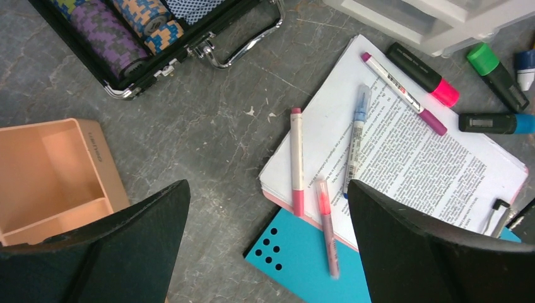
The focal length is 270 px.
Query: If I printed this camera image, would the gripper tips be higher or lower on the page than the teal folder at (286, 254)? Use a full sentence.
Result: The gripper tips are higher in the camera image.
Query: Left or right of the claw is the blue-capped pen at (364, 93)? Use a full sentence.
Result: To center on the blue-capped pen at (364, 93), the arm must translate right.
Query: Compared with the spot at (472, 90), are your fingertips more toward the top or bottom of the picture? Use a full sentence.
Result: The fingertips are nearer the bottom of the picture than the spot at (472, 90).
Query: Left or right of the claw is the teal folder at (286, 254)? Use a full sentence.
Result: To center on the teal folder at (286, 254), the arm must translate right.
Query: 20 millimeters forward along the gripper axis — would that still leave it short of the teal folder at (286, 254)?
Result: Yep
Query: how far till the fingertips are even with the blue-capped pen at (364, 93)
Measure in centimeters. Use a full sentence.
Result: The gripper's remaining advance to be level with the blue-capped pen at (364, 93) is 17.7 centimeters.
